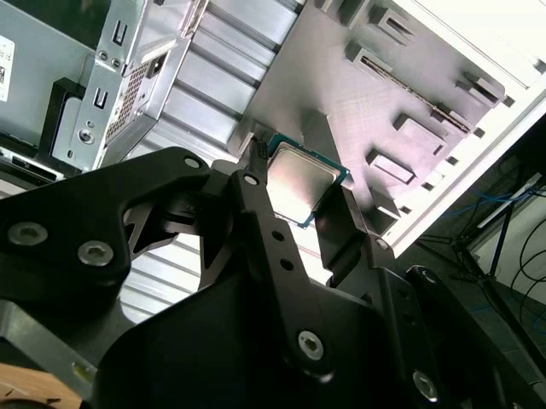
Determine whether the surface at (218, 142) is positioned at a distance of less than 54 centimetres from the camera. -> yes
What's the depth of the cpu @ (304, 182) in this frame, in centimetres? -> I'd say 15.7 centimetres.
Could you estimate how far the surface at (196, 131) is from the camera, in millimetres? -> Somewhere near 376 millimetres.
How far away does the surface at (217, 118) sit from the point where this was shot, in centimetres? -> The surface at (217, 118) sits about 36.7 centimetres away.
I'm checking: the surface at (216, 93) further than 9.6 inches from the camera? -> yes
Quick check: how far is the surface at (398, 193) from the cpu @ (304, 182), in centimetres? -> Close to 28.5 centimetres.
